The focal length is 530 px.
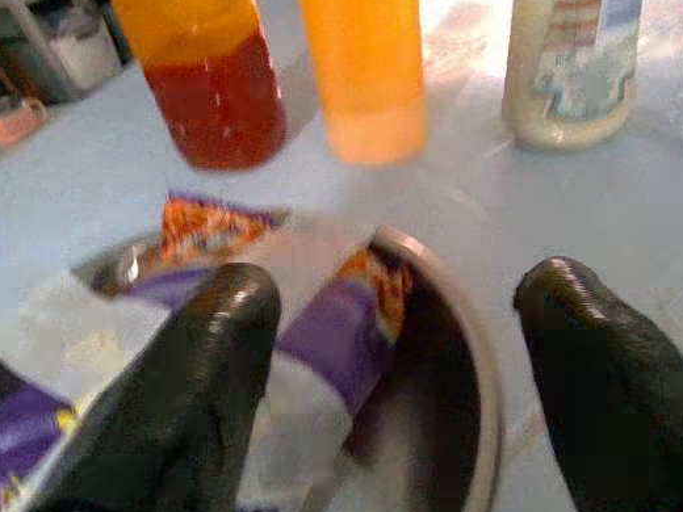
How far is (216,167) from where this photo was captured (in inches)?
10.89

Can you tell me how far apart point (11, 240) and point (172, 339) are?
245 millimetres

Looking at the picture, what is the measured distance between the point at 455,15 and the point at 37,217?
1.034 ft

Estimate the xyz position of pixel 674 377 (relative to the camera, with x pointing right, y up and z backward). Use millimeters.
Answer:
(40, -14, -62)

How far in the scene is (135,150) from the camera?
0.331m

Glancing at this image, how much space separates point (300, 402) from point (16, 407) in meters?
0.075

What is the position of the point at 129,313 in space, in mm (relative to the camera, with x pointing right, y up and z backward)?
(-61, -17, -155)

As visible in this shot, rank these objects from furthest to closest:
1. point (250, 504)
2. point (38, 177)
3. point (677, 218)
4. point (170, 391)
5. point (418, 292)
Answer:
point (38, 177) > point (677, 218) > point (418, 292) > point (250, 504) > point (170, 391)

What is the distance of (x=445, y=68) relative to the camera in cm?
33.4

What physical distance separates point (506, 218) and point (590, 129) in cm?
5.4

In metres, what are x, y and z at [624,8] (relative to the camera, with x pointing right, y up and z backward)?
(0.105, 0.091, -0.193)

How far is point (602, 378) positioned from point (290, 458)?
0.076 meters

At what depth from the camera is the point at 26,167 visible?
1.137ft

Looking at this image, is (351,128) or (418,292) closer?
(418,292)

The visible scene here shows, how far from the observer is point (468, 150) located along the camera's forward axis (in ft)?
0.870

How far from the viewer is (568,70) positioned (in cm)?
21.2

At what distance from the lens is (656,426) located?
0.059 m

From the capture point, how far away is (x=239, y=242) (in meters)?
0.171

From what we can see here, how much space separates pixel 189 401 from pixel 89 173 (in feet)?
0.967

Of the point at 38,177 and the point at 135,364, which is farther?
the point at 38,177

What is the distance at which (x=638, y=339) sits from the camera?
0.222 ft

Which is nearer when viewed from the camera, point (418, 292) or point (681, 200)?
point (418, 292)

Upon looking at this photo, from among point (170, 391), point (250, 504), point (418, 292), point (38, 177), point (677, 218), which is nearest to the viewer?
point (170, 391)
